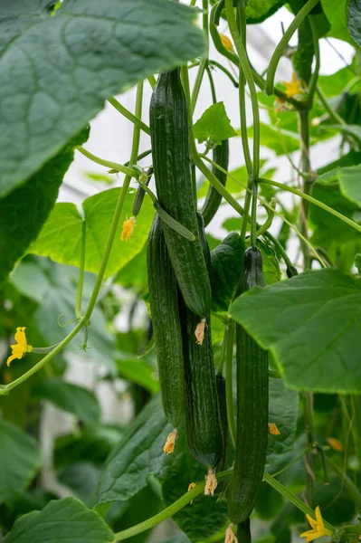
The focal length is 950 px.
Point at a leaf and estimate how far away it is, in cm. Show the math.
Position in the image: (94, 232)
Endpoints: (30, 247), (152, 220)
Apparent size = √((152 − 30)² + (247 − 220)²) = 125 px
Actual size ≈ 18.1 cm
Depth = focal length × actual size / apparent size = 950 × 18.1 / 125 = 137.6 cm
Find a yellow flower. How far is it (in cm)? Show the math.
Position in the image: (19, 346)
Endpoints: (9, 365), (24, 327)
Apparent size = √((24 − 9)² + (365 − 327)²) = 41 px
Actual size ≈ 4.4 cm
Depth = focal length × actual size / apparent size = 950 × 4.4 / 41 = 102.0 cm
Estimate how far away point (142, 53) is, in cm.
79.6
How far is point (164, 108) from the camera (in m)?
0.912
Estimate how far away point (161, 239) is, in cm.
95.8
